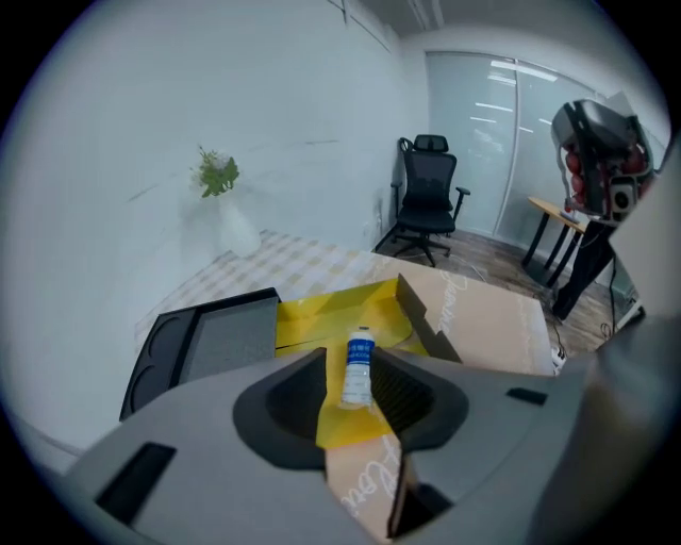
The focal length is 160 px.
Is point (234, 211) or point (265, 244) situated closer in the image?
point (234, 211)

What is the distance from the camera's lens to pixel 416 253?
68.97 inches

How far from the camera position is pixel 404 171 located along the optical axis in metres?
1.922

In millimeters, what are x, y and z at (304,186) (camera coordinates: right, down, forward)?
(-189, -420, 731)

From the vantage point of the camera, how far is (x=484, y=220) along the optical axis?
6.006 ft

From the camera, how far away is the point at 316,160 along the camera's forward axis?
72.8cm

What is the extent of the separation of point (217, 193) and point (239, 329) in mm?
368

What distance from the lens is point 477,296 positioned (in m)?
0.260

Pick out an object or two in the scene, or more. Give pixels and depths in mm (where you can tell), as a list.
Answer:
- plain white wall [267,86]
- open yellow cardboard box [320,320]: 261 mm

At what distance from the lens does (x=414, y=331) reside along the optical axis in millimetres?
228

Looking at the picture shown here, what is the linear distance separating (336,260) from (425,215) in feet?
4.422

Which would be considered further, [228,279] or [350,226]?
[350,226]

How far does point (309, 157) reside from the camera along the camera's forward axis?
685 mm

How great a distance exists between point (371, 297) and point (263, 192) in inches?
23.48

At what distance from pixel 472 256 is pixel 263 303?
88.12 inches

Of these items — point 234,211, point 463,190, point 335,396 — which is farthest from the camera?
point 463,190

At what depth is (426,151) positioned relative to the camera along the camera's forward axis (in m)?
1.306

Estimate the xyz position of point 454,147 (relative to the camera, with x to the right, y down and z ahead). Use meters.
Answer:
(1.420, -1.579, 1.488)
